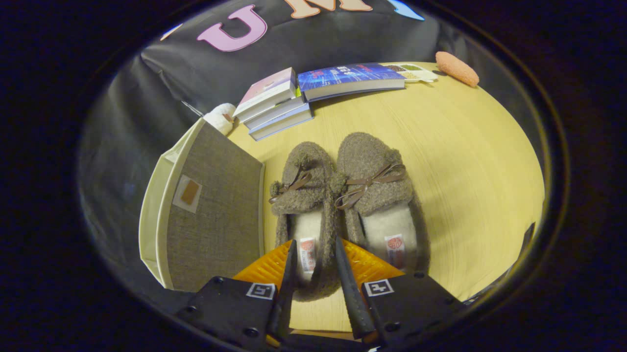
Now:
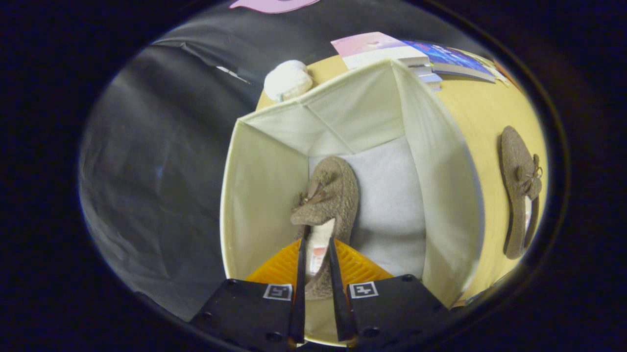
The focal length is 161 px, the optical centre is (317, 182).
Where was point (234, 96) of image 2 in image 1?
hidden
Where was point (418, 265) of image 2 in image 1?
hidden
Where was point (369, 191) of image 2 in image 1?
hidden
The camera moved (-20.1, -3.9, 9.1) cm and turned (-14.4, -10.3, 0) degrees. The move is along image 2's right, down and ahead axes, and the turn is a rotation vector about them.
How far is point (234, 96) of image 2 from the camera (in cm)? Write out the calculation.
In image 1: hidden, so can't triangulate
Depth by eye: about 52.8 cm
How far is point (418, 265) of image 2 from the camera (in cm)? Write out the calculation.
In image 1: hidden, so can't triangulate
Depth by eye: about 17.0 cm
